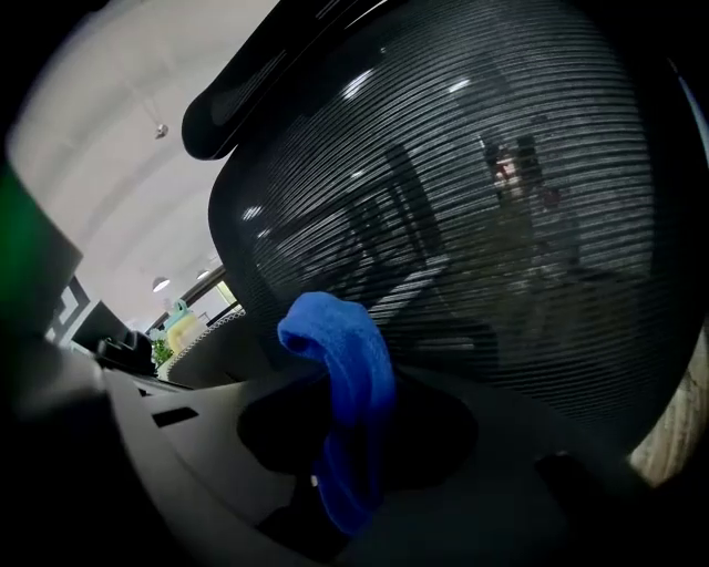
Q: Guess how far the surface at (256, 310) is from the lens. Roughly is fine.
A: Depth: 21 cm.
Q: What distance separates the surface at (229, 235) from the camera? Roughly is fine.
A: 20 cm.
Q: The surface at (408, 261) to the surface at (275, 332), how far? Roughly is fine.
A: They're about 19 cm apart.
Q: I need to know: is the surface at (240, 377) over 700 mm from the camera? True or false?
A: False.
